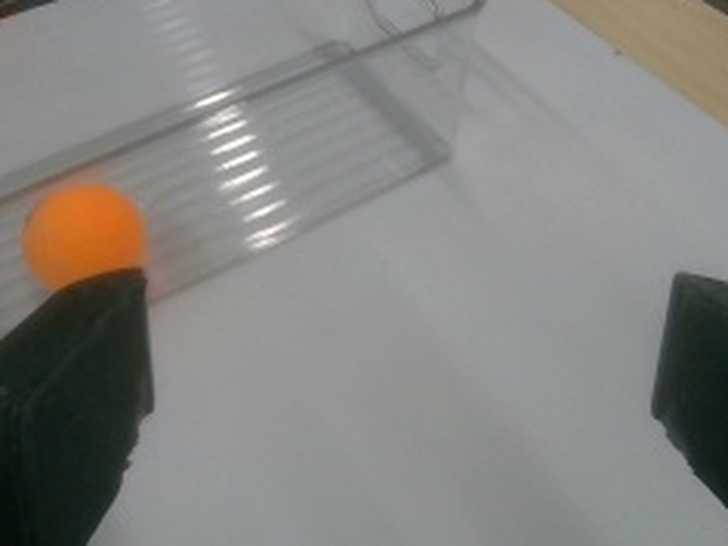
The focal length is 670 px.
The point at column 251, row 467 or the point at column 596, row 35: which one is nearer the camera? point at column 251, row 467
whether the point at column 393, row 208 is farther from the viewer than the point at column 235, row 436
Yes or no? Yes
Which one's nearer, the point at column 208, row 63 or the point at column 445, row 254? point at column 445, row 254
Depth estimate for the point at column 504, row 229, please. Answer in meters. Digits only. 0.261
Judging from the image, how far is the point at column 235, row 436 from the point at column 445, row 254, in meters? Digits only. 0.101
